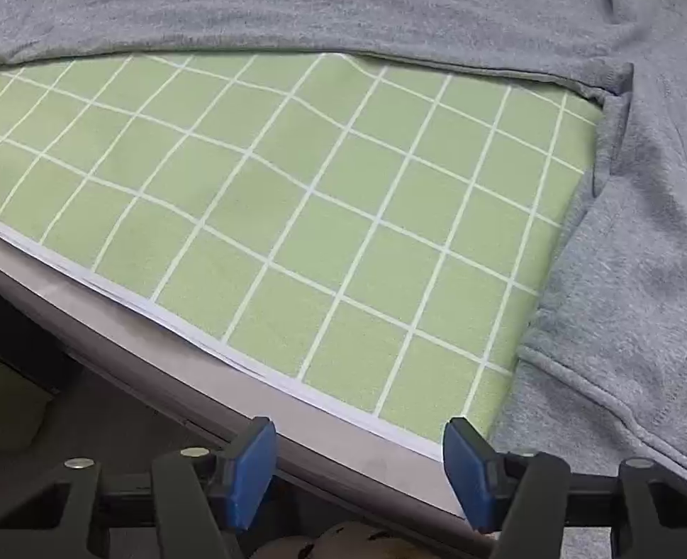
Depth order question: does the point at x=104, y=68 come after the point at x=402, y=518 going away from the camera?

Yes.

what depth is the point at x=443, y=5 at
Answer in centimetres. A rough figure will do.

34 cm.

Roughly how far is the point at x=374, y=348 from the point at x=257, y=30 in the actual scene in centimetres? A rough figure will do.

22 cm.

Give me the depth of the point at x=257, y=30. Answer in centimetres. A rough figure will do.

31 cm.

